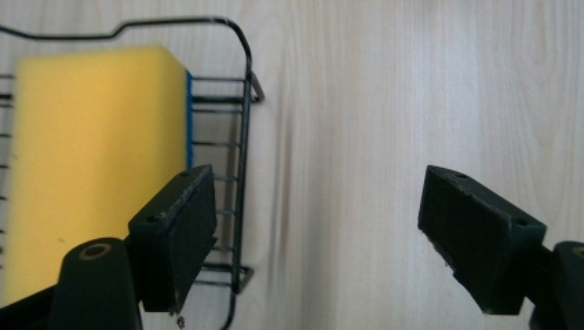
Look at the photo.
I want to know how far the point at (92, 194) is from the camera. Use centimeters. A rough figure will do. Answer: 12 cm
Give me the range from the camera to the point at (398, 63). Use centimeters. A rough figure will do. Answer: 19 cm
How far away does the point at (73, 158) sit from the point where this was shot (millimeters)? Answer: 124 mm
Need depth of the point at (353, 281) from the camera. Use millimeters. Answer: 173 mm
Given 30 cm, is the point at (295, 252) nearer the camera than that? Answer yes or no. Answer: yes
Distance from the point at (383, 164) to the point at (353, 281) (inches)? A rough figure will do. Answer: 3 in
